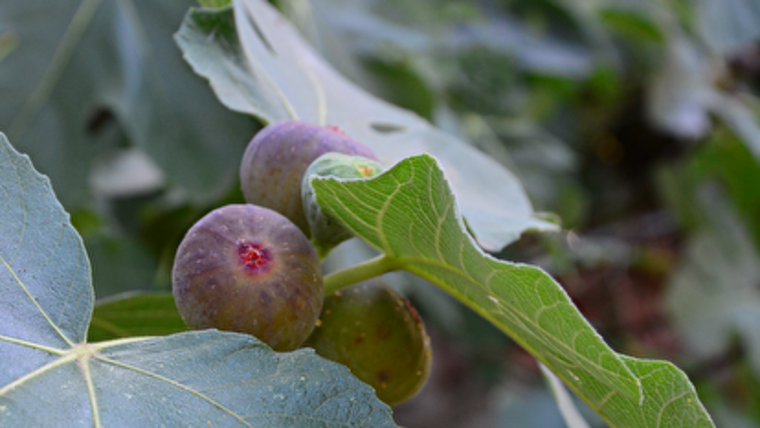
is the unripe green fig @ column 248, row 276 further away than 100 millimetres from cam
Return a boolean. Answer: true
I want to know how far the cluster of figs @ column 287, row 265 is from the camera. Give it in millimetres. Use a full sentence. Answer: In this image, the depth of the cluster of figs @ column 287, row 265 is roughly 291 millimetres.
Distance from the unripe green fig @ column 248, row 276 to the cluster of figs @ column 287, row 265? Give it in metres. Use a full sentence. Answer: distance from the cluster of figs @ column 287, row 265 to the unripe green fig @ column 248, row 276 is roughly 0.011 metres
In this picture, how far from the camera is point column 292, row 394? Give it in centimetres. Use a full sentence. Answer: Point column 292, row 394 lies at roughly 27.7 centimetres from the camera.
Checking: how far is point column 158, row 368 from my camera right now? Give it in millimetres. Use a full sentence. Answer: From where the picture was taken, point column 158, row 368 is about 278 millimetres away.
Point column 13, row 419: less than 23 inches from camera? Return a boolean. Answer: true
